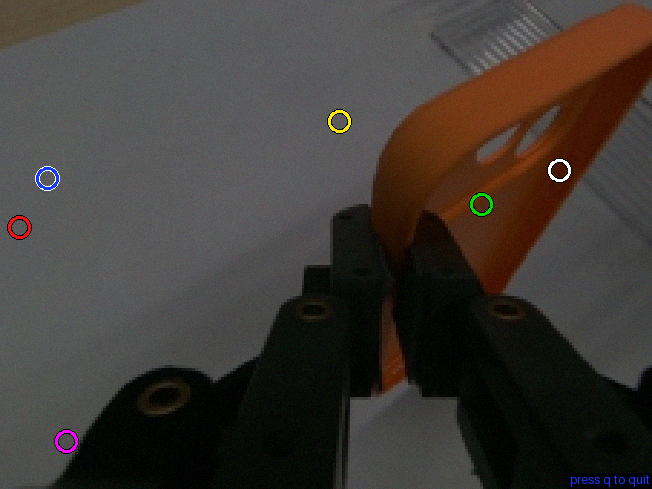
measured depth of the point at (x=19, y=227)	26.2 cm
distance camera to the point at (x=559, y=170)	12.4 cm
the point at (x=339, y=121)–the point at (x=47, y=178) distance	18.7 cm
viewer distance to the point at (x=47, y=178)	27.7 cm
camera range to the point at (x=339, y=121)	30.9 cm
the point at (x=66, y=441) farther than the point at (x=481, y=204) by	9.4 cm
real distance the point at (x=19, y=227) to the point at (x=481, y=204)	26.0 cm
